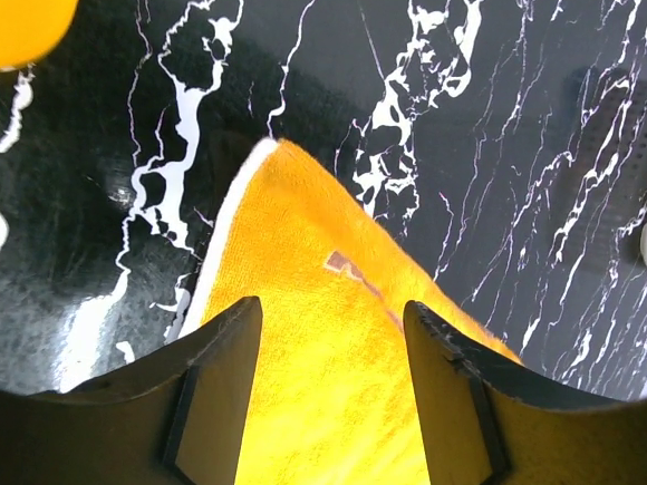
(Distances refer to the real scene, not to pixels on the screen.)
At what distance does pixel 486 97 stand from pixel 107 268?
0.223m

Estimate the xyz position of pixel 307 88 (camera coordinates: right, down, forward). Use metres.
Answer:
(-0.007, -0.067, 0.192)

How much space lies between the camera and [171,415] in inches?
2.80

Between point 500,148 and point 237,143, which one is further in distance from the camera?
point 500,148

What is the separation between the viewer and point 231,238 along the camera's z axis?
184mm

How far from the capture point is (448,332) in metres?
0.108

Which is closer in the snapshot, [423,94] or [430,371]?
[430,371]

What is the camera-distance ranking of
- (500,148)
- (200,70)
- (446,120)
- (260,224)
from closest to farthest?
(200,70)
(260,224)
(446,120)
(500,148)

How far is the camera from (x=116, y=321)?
0.173m

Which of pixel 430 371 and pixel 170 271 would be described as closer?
pixel 430 371

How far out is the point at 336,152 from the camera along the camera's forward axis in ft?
0.686

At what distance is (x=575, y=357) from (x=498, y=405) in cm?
44.4

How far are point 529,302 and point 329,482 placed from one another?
21.3 cm

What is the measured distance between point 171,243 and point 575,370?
44.1cm

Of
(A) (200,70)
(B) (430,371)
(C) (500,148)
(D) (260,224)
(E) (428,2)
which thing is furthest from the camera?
(C) (500,148)

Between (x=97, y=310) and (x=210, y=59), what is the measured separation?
0.345 ft

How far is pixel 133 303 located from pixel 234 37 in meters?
0.112

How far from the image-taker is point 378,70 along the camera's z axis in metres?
0.211

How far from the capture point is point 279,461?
0.743ft

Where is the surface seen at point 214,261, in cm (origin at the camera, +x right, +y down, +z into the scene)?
(-4.5, 0.8, 18.3)

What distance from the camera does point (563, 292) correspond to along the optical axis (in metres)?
0.380

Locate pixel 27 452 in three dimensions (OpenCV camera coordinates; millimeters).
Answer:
(-30, 21, 44)

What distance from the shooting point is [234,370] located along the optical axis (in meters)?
0.113
